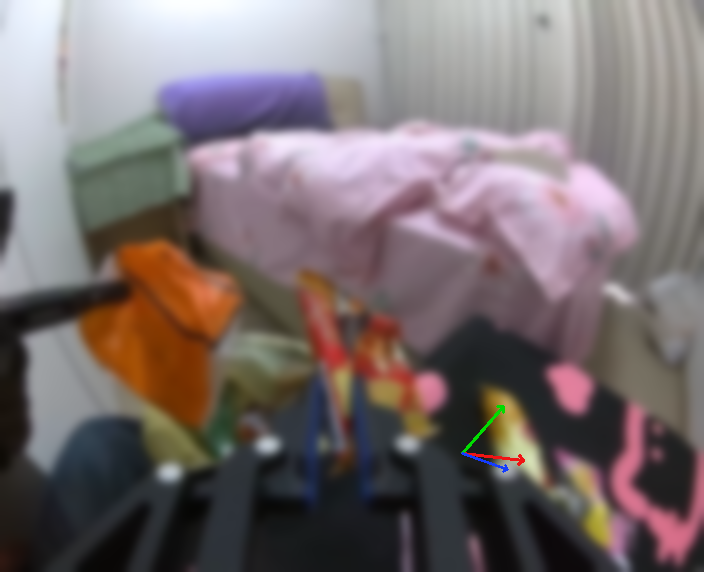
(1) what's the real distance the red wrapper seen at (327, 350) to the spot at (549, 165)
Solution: 69.2 centimetres
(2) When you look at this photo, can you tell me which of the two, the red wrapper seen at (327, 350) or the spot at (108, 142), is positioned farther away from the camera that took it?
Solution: The spot at (108, 142)
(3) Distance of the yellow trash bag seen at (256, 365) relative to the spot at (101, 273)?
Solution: 20.3 centimetres
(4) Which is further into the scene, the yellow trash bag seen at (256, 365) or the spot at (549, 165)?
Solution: The spot at (549, 165)
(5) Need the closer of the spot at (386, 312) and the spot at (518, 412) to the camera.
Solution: The spot at (518, 412)
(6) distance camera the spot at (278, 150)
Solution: 77.1 centimetres
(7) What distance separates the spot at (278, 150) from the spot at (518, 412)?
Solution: 78.2 centimetres
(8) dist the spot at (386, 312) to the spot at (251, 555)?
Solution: 64.7 centimetres
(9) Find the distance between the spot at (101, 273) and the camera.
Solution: 21.6 centimetres
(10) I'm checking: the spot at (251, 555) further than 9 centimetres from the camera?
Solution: Nope
